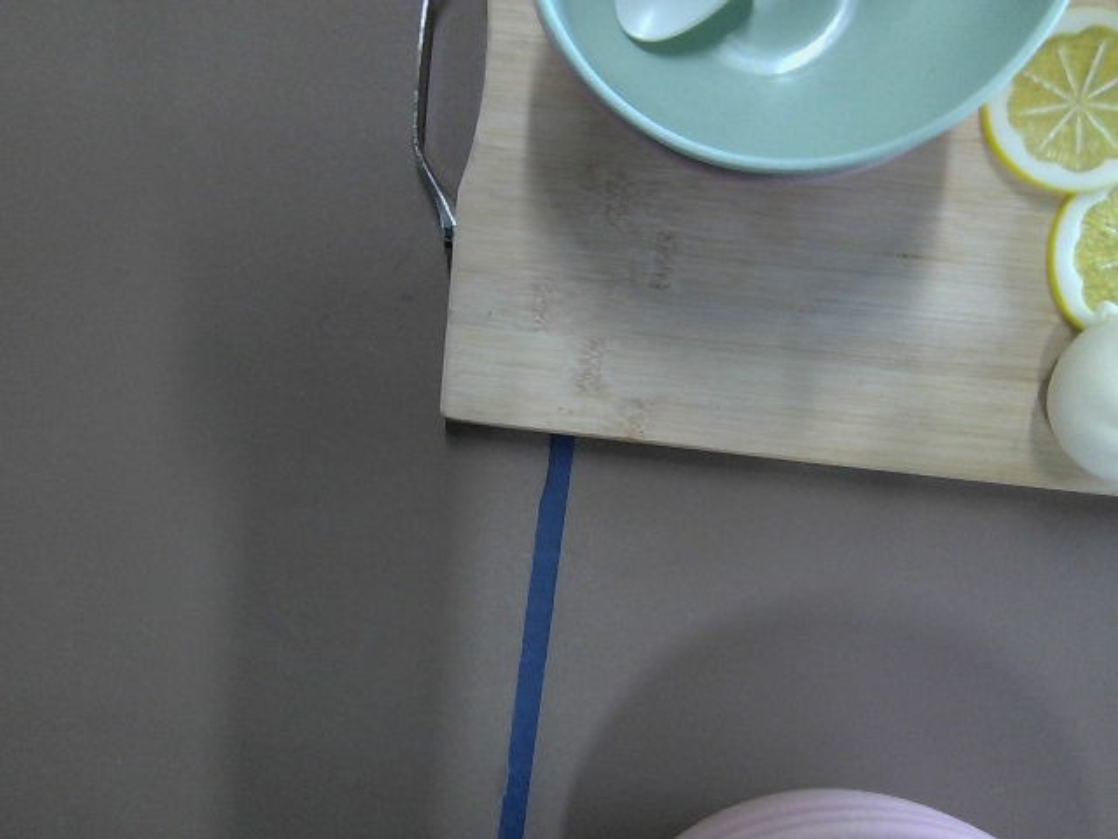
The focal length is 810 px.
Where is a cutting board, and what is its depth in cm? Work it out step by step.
Position in the image: (650, 296)
Endpoints: (458, 206), (1044, 275)
Span in the image = sqrt((1044 - 458)^2 + (275 - 206)^2) = 590 px
Real span: about 19.8 cm
Distance from the camera = focal length * real span / span in the image = 810 * 19.8 / 590 = 27.2 cm
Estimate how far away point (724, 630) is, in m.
0.302
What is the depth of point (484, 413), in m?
0.283
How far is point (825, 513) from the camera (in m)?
0.295
